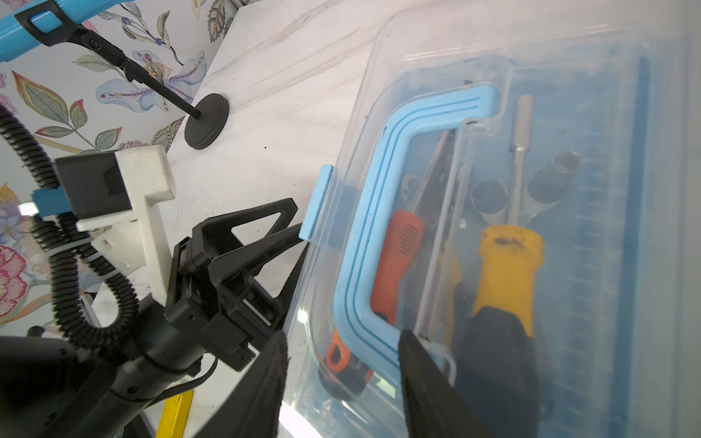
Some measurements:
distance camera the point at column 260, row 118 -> 41.3 cm
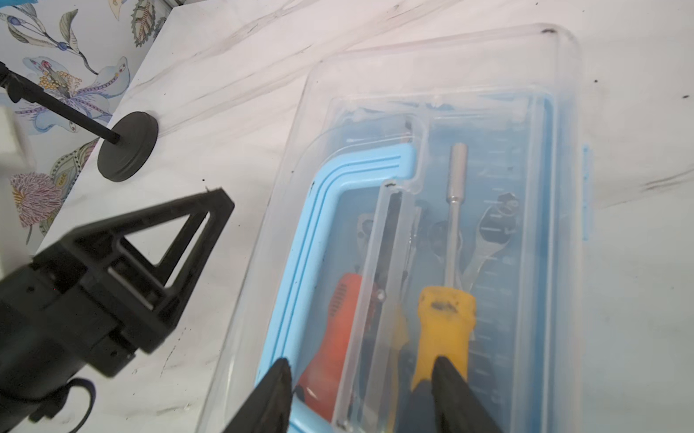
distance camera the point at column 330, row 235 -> 14.0 cm
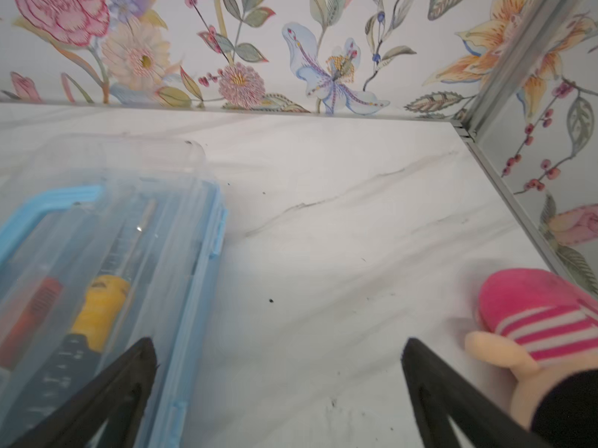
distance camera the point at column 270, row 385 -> 22.3 cm
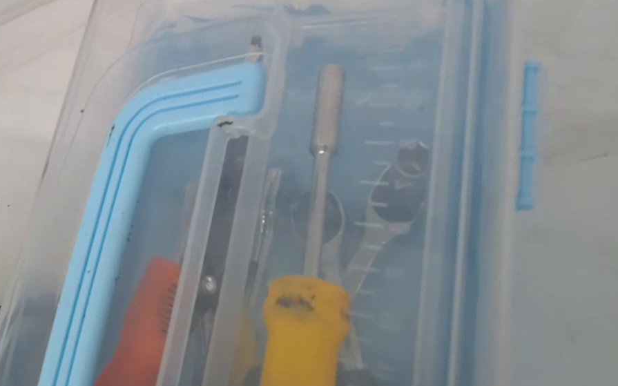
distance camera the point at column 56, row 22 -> 34.5 cm
